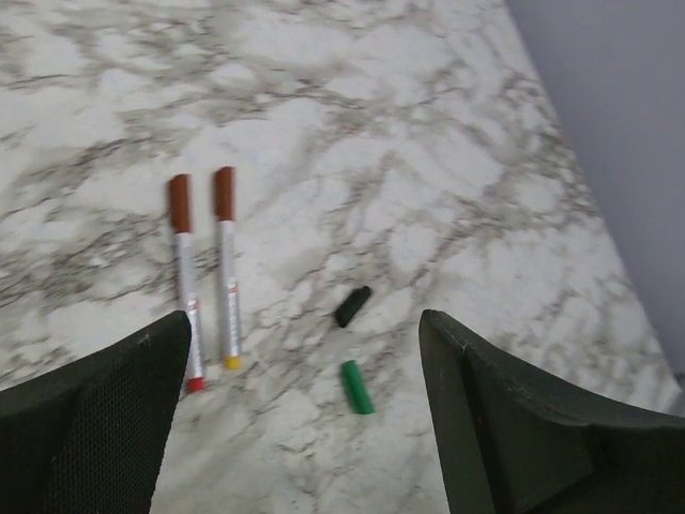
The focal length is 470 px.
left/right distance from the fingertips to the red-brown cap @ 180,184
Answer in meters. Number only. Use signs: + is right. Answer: -0.089
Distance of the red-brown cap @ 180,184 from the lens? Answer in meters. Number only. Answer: 0.307
